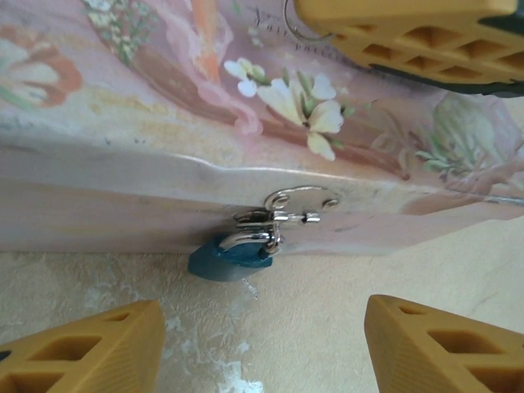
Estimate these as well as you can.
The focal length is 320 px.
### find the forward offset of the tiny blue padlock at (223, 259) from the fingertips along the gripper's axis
That'd be 2.1 cm.

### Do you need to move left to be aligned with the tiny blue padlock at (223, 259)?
yep

